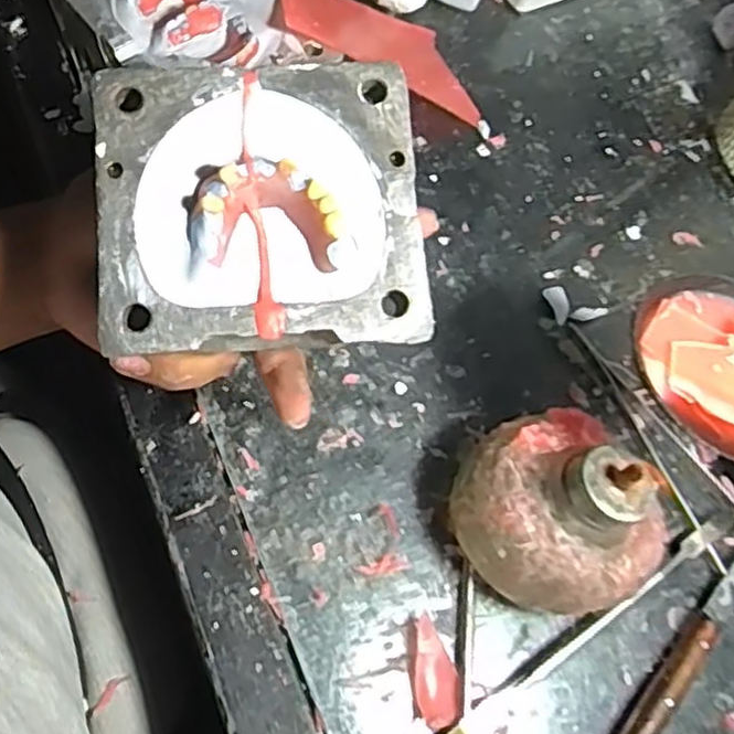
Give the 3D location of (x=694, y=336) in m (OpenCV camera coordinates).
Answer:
(0.114, -0.015, 0.312)

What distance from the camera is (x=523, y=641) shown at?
14.20 inches

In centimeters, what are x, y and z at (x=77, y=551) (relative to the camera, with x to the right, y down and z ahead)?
(-15.0, 9.2, 37.9)

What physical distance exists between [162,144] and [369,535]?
7.59 inches

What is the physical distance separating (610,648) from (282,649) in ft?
0.46

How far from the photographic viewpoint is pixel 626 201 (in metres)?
0.46

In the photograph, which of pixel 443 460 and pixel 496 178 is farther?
pixel 496 178

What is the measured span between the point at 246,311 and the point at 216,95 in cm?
8.9

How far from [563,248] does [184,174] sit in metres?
0.23

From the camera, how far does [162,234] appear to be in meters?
0.28

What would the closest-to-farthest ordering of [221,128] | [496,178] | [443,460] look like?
[221,128]
[443,460]
[496,178]

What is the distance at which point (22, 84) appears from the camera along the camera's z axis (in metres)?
0.40

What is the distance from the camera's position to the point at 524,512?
0.33m

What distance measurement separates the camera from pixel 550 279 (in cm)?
43.0

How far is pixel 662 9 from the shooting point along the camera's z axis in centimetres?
53.7

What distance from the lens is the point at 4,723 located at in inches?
11.76

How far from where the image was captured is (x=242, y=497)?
349mm

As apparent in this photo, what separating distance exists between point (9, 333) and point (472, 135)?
28.7 centimetres

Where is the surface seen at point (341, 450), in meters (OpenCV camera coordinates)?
(-0.017, 0.036, 0.368)

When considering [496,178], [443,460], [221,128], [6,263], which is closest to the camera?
[221,128]

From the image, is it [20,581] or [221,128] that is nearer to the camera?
[221,128]

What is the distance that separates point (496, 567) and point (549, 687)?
5.8cm

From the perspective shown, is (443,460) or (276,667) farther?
(443,460)
